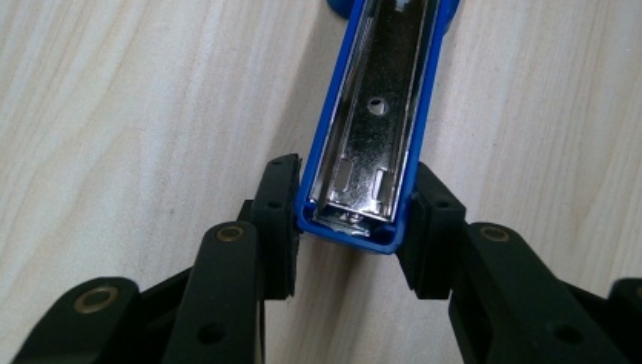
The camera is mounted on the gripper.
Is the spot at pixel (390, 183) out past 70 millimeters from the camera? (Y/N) Y.
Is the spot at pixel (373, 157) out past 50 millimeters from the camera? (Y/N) Y.
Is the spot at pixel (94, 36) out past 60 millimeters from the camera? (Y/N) Y.
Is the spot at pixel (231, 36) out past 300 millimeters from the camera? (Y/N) N.
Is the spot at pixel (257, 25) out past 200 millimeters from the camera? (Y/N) N.
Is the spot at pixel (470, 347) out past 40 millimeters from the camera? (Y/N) Y.
